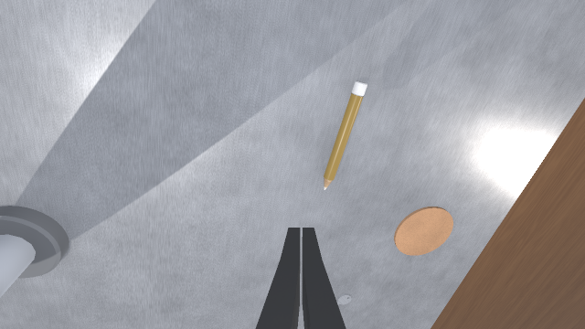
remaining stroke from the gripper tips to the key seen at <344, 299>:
26.2 cm
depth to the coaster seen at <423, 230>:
40.5 cm
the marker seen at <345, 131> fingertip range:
18.7 cm
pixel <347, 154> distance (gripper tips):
20.7 cm
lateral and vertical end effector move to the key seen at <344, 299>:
7.1 cm right, 24.4 cm down
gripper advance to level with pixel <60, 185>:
14.7 cm
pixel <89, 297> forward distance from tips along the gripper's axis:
18.5 cm
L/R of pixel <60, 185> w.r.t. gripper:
left
